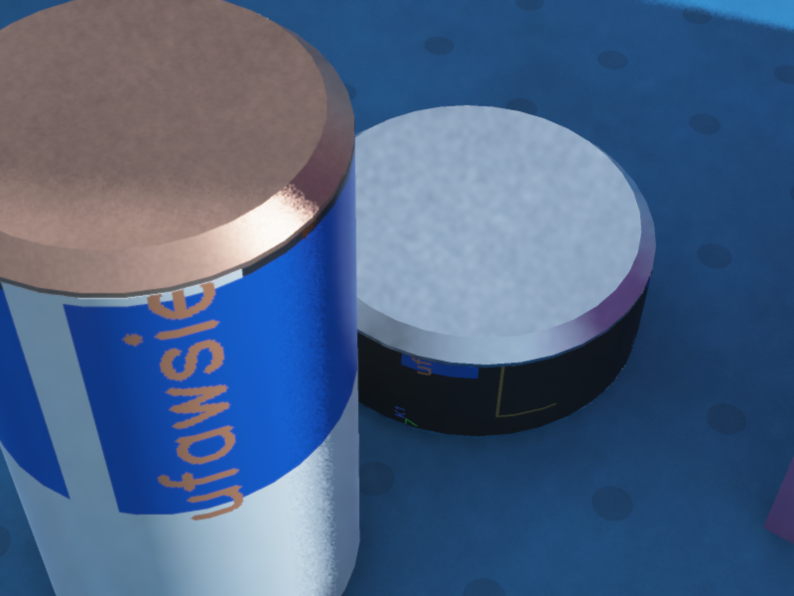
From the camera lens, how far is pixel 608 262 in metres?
0.286

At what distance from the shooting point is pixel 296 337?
0.190m

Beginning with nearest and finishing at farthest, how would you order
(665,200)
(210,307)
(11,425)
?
(210,307) → (11,425) → (665,200)

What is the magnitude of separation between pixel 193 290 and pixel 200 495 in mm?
48

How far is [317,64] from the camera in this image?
0.194 metres

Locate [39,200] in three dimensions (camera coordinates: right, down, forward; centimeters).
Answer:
(-4.9, -1.3, 17.2)

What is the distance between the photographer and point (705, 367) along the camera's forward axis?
312 millimetres

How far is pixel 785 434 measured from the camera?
0.299m

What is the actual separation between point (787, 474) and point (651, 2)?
0.652 feet

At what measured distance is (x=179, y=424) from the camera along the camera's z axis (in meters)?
0.190

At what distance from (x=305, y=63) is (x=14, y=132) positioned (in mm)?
44

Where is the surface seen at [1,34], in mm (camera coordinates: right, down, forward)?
(-61, -41, 197)

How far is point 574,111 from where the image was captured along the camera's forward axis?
14.79 inches

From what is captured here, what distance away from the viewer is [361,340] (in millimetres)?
279

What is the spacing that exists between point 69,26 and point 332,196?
53 millimetres

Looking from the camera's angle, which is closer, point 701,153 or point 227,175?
point 227,175

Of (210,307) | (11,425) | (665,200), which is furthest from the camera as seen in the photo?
(665,200)

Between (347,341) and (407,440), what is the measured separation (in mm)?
89

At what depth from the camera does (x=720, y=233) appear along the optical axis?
343mm

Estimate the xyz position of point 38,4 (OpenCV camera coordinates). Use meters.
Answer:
(-0.115, -0.094, 0.407)

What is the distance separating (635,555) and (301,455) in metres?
0.098

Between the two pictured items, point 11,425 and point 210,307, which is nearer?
point 210,307
